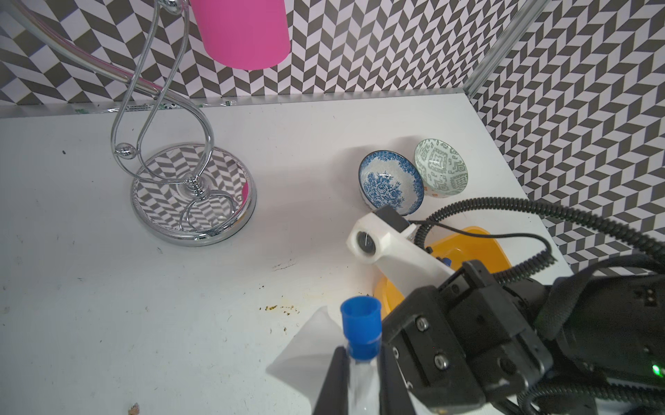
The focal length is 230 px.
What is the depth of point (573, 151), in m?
0.537
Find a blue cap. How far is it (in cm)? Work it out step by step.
Location: (361, 309)
Opposite edges: (343, 328), (381, 327)
Apparent size = sqrt((381 - 343)^2 + (328 - 327)^2) = 38 px
True size ≈ 1.4 cm
Depth = focal length * true size / apparent size = 230 * 1.4 / 38 = 8.5 cm
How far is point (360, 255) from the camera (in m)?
0.197
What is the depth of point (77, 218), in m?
0.294
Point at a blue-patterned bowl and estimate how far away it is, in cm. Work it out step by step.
Location: (389, 177)
Opposite edges: (358, 175), (423, 188)
Apparent size = sqrt((423 - 358)^2 + (188 - 175)^2) = 66 px
True size ≈ 11.7 cm
Depth = focal length * true size / apparent size = 230 * 11.7 / 66 = 40.8 cm
